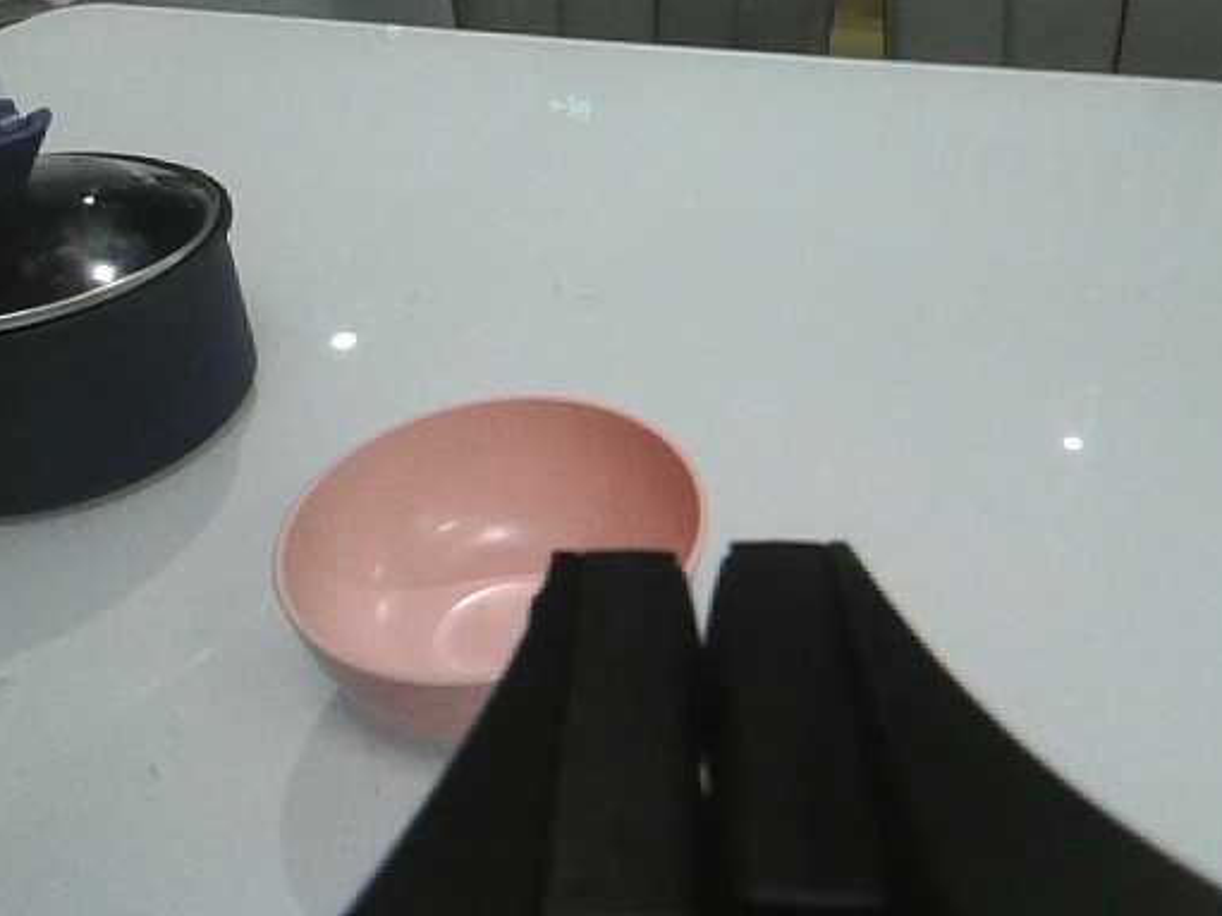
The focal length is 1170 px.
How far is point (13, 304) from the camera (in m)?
0.432
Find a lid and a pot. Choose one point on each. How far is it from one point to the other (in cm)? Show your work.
Lid: pixel (99, 223), depth ≈ 47.4 cm
Pot: pixel (84, 331), depth ≈ 43.5 cm
Difference across the image ≈ 4.5 cm
Depth difference = 47.4 − 43.5 = 3.9 cm
Total distance = √(difference across the image² + depth difference²) = √(4.5² + 3.9²) = 6.0 cm
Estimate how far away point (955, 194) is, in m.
0.684
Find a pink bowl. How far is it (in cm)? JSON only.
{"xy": [412, 551], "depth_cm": 39.9}
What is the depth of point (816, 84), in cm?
84.6
